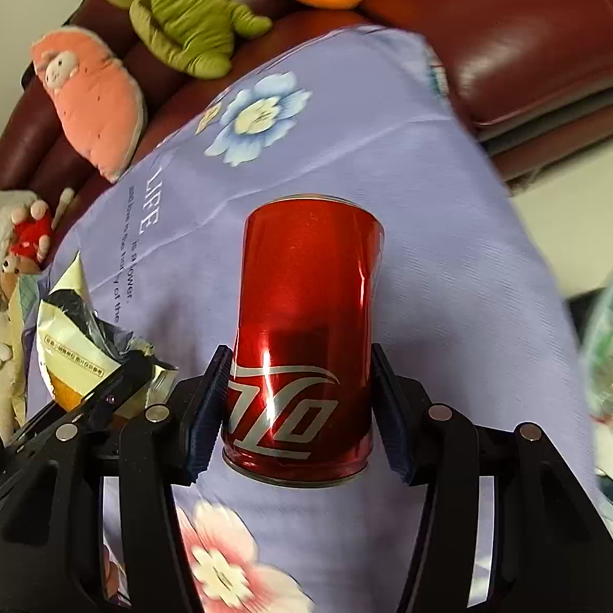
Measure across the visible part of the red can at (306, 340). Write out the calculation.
Real size ~ 4.3 cm
Edges: (236, 337), (370, 344)
Apparent size = sqrt((370 - 236)**2 + (344 - 337)**2) = 134 px
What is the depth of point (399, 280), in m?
0.184
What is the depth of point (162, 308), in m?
0.298
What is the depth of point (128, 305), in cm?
33.3
